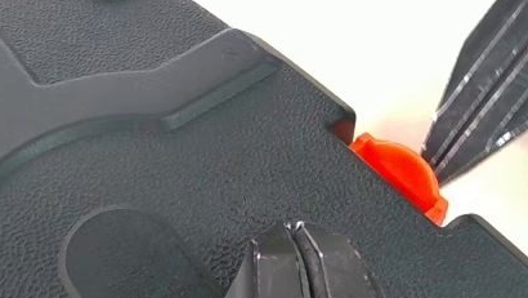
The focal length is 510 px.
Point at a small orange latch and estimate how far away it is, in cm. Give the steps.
Pixel: (394, 161)
Endpoints: (364, 134), (447, 207)
Span in the image = sqrt((447 - 364)^2 + (207 - 134)^2) = 111 px
True span ≈ 2.8 cm
Distance from the camera = focal length * true span / span in the image = 510 * 2.8 / 111 = 12.9 cm
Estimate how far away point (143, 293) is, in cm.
9.8
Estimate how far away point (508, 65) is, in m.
0.135
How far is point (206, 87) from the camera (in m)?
0.132
